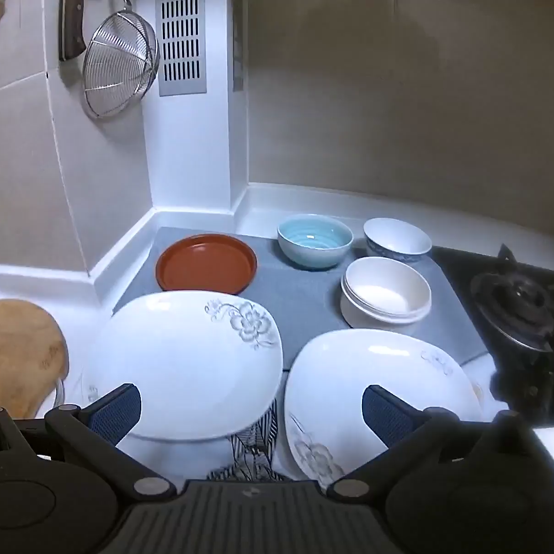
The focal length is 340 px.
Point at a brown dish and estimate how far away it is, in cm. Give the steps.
Position in the image: (206, 265)
Endpoints: (157, 260), (257, 265)
Span in the image = √((257 - 157)² + (265 - 260)²) = 100 px
Real span ≈ 14.6 cm
Depth = focal length · real span / span in the image = 340 · 14.6 / 100 = 49.6 cm
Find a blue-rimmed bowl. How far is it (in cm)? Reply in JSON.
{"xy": [396, 239], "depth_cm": 50.2}
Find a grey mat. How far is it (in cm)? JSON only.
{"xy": [304, 297], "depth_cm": 45.1}
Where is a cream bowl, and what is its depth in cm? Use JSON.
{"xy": [385, 293], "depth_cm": 44.9}
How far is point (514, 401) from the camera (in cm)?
30.5
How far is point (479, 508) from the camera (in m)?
0.04
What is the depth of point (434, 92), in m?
0.48
